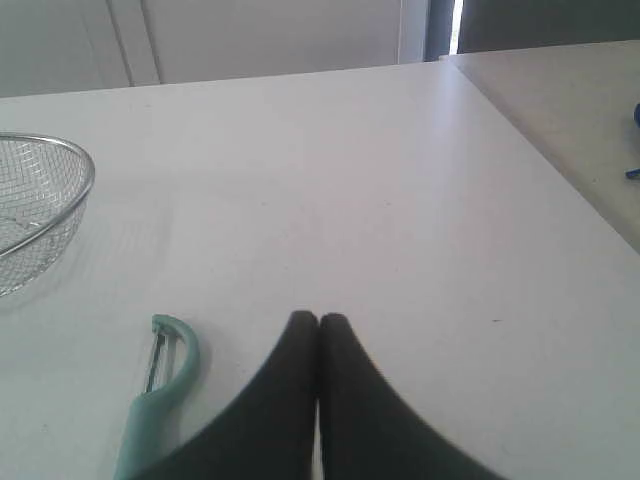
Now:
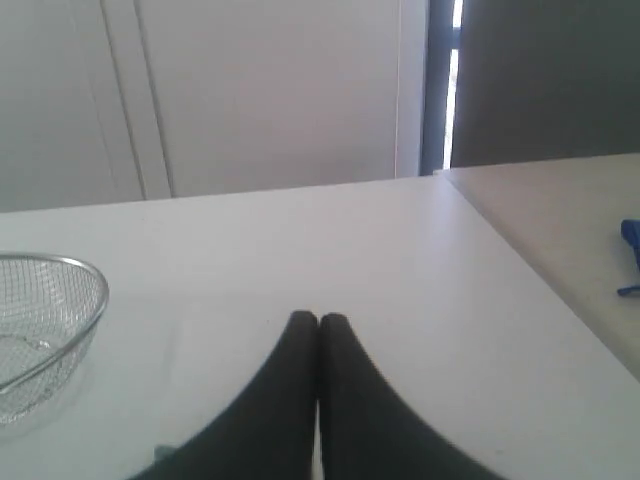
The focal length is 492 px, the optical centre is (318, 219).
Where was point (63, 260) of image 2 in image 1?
[46, 140]
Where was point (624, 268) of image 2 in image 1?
[634, 152]
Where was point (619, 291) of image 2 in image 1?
[627, 173]
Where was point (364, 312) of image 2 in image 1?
[363, 196]
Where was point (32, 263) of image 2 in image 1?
[14, 143]
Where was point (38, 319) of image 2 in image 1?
[26, 201]
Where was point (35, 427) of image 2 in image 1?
[30, 302]
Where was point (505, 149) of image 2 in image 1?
[516, 36]
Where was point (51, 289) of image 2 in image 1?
[36, 170]
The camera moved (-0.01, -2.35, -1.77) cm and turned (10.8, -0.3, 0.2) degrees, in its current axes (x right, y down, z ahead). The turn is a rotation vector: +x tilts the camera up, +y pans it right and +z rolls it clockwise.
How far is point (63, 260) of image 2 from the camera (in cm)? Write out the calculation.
Match in image 1: (46, 140)
Lens distortion: small
Without the rotation = (46, 140) rotated by (-10.8, 0.3, -0.2) degrees = (52, 234)
Disparity in y = 234 - 260 = -26 px
Pixels from centre = 234 - 219 = 15 px
Depth = (focal length × move down - pixels from centre × move ahead) / disparity = (492 × (-2.35) - 15 × (-1.77)) / (-26) = (-1156.2 - (-26.55)) / (-26) = -1129.65 / (-26) = 43.4 cm
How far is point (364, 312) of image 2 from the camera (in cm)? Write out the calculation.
Match in image 1: (363, 196)
Lens distortion: small
Without the rotation = (363, 196) rotated by (-10.8, 0.3, -0.2) degrees = (366, 289)
Disparity in y = 289 - 312 = -23 px
Pixels from centre = 289 - 219 = 70 px
Depth = (focal length × move down - pixels from centre × move ahead) / disparity = (492 × (-2.35) - 70 × (-1.77)) / (-23) = (-1156.2 - (-123.9)) / (-23) = -1032.3 / (-23) = 44.9 cm
